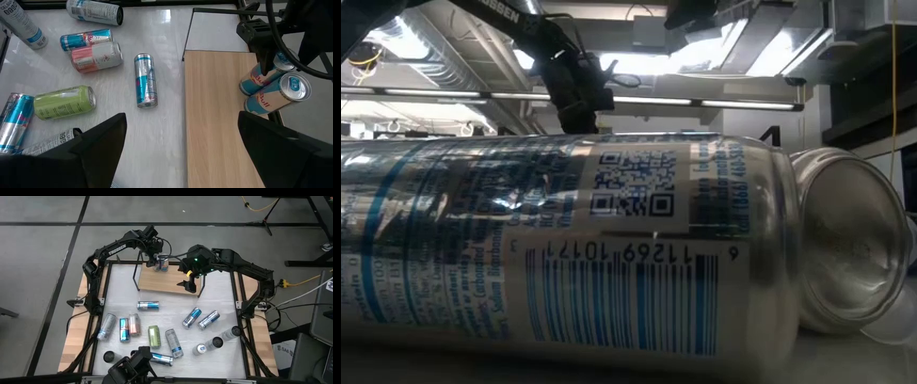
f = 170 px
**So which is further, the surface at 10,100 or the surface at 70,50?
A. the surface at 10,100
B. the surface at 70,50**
B

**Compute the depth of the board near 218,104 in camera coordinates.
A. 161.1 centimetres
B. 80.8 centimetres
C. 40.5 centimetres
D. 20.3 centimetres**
C

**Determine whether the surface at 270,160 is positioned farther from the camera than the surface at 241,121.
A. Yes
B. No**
B

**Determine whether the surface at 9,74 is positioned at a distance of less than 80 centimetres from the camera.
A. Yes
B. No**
A

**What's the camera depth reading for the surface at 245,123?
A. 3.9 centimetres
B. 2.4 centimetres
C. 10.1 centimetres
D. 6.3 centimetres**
C

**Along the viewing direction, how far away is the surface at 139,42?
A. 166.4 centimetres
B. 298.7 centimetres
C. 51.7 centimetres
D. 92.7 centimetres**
C

